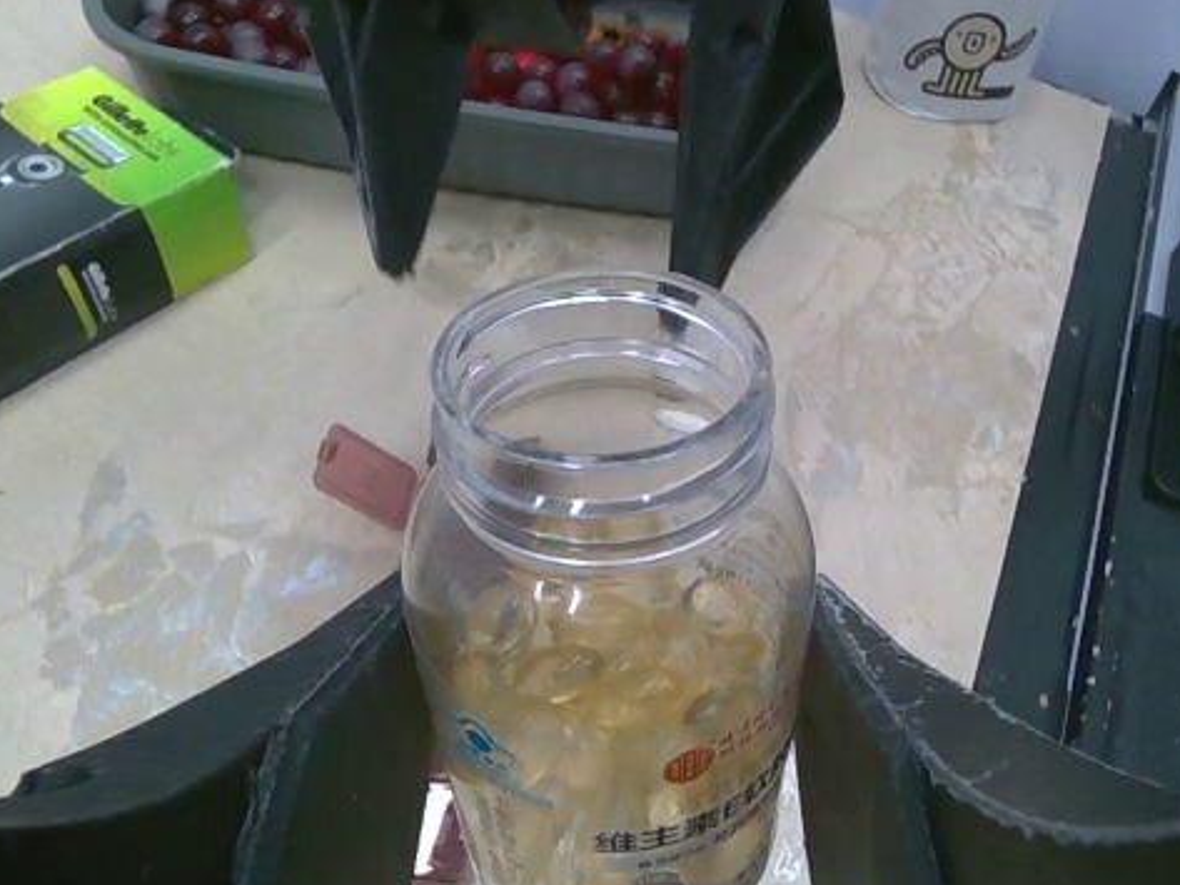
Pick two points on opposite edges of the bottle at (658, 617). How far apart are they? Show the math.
Real size ≈ 4.6 cm
Edge pixels: (410, 617), (809, 617)
Size in pixels = 809 − 410 = 399 px
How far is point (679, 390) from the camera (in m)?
0.116
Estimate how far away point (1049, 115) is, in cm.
62.6
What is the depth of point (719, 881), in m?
0.128
